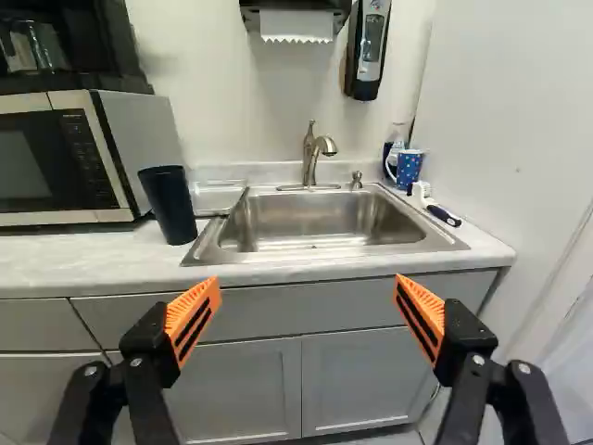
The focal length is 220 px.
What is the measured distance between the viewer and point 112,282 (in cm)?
42.6

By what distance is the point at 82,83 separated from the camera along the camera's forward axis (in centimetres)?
46.7

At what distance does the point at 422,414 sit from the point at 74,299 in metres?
1.16

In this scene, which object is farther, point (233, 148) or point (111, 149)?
point (233, 148)

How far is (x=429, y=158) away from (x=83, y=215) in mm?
1061

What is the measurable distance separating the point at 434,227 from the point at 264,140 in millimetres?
699

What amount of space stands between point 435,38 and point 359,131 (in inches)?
14.49

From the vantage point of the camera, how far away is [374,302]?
511 mm

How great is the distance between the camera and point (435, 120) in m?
0.75

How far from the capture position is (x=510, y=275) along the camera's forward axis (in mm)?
506

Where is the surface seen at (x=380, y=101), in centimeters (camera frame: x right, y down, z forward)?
(29.6, -51.0, 86.1)

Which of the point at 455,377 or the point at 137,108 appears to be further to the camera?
the point at 137,108

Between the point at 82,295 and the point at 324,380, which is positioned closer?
the point at 82,295

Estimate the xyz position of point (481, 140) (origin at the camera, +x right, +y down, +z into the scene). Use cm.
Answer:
(45.9, -23.8, 56.7)

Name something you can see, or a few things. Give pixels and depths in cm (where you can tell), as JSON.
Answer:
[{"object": "shallow clear dish", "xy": [217, 197]}, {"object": "tap", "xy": [310, 162], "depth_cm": 81.5}, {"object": "microwave", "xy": [153, 139], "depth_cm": 65.0}, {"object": "brush", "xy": [443, 215], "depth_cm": 62.1}, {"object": "dotted mug", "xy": [410, 168], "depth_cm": 82.6}, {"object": "sink", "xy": [314, 223], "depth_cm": 90.5}]

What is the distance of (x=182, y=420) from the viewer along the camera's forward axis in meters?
0.64

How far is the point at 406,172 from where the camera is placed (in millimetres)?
838

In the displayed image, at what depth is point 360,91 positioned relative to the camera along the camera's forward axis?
77.3 centimetres
